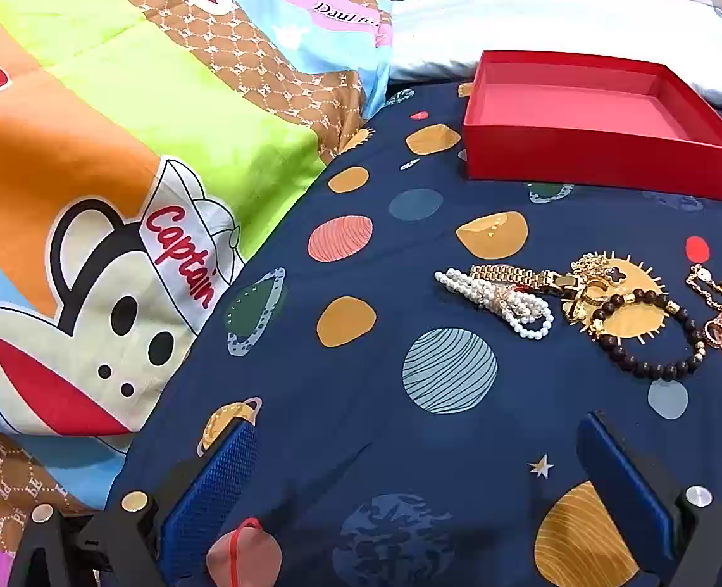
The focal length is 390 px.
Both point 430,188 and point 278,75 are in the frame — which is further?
point 278,75

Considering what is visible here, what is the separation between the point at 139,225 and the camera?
0.774 ft

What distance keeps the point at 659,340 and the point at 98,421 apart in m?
0.341

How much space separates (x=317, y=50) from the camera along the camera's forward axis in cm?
44.2

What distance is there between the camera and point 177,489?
0.076 meters

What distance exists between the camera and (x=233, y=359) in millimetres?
232

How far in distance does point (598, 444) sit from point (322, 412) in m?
0.138

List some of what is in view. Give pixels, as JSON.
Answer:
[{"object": "gold link watch-style bracelet", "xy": [515, 273]}]

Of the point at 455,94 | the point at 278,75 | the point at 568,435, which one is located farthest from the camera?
the point at 455,94

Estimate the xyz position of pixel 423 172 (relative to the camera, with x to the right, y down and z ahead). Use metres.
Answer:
(0.051, -0.103, 0.318)

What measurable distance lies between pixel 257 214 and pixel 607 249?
0.882 ft

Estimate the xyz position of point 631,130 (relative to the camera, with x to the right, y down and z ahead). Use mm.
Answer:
(267, -171, 300)

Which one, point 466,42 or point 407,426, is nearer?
point 407,426

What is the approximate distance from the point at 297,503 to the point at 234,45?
42.8cm

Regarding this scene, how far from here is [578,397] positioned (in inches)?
6.30

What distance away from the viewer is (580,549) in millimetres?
114

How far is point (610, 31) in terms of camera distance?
0.459 m

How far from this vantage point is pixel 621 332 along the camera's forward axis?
0.575ft
